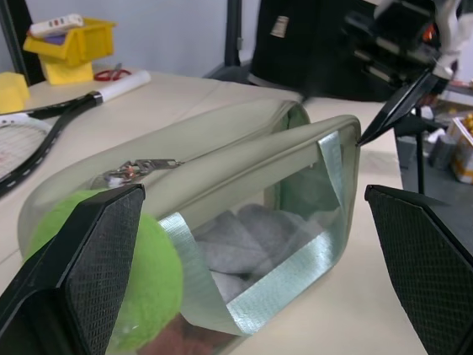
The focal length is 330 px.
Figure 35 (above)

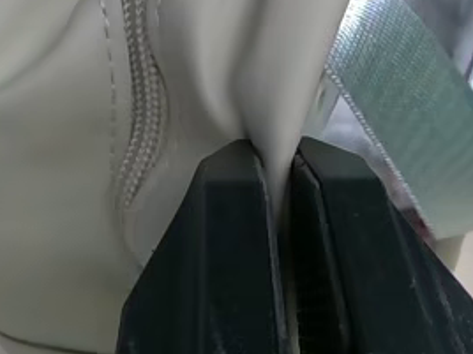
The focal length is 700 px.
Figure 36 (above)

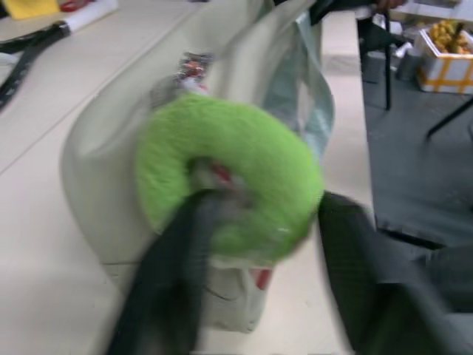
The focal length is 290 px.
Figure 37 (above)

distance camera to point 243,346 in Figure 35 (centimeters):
25.0
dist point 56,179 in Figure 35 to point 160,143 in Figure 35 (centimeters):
6.6
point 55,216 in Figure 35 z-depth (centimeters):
10.8
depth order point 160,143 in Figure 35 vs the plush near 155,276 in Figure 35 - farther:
point 160,143 in Figure 35
